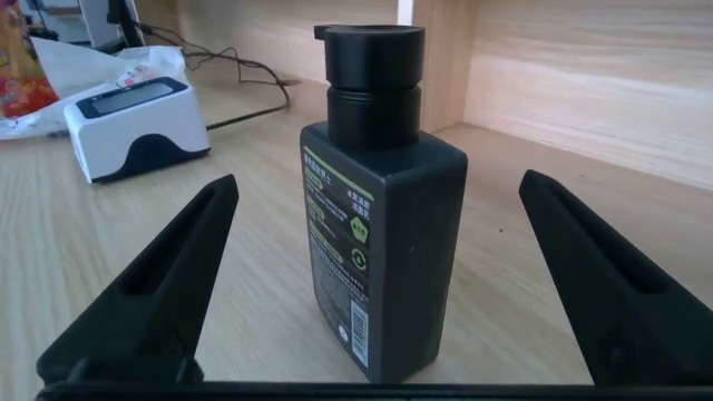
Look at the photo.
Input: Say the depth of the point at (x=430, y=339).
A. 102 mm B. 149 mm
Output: B. 149 mm
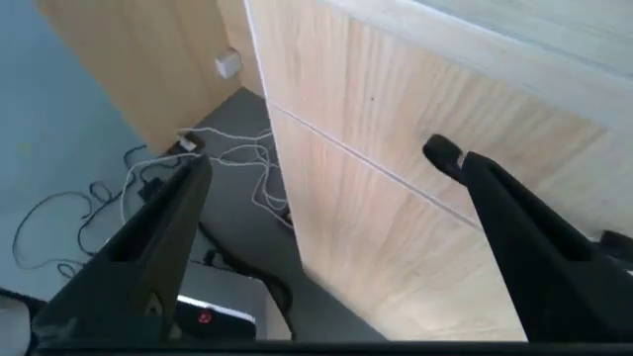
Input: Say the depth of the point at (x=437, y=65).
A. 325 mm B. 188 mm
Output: B. 188 mm
